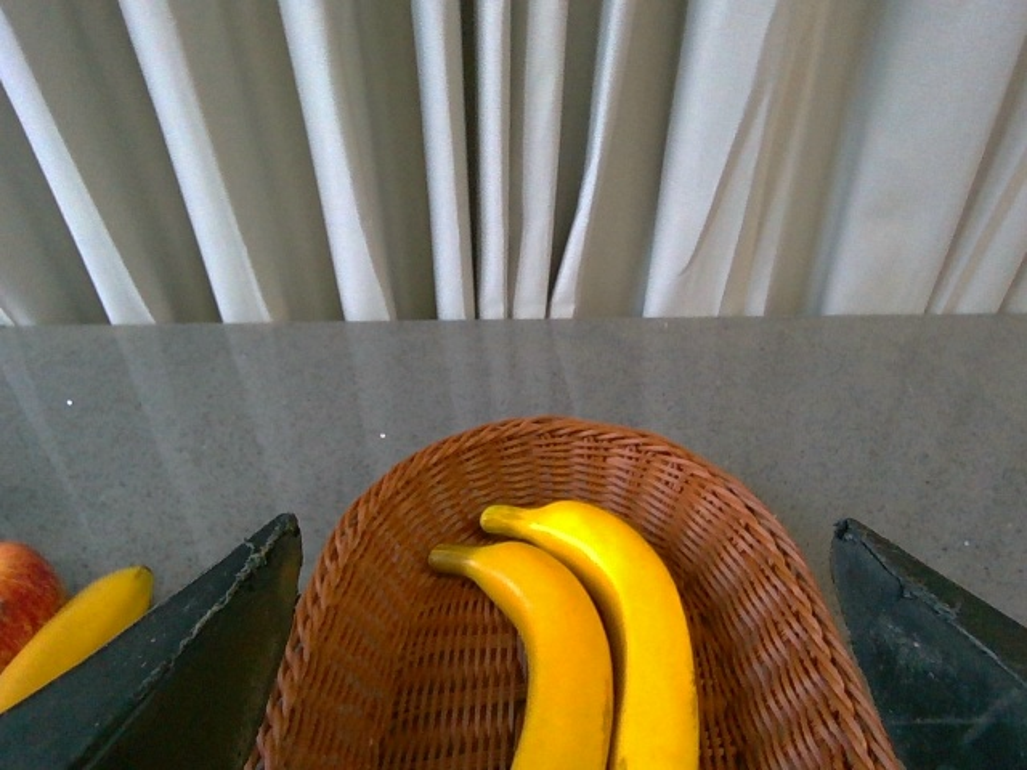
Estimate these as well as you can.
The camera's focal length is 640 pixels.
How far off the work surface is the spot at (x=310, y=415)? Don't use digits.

zero centimetres

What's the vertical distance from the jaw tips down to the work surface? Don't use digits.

twenty-three centimetres

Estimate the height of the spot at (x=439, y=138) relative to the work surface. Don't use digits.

nineteen centimetres

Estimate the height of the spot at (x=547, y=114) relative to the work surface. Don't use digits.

twenty-one centimetres

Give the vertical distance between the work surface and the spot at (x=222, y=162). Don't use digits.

seventeen centimetres

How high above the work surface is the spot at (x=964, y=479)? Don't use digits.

zero centimetres

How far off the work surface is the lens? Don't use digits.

thirty-one centimetres

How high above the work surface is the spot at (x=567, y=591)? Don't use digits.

five centimetres

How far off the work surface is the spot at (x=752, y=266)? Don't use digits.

six centimetres

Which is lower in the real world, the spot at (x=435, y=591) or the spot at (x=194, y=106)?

the spot at (x=435, y=591)

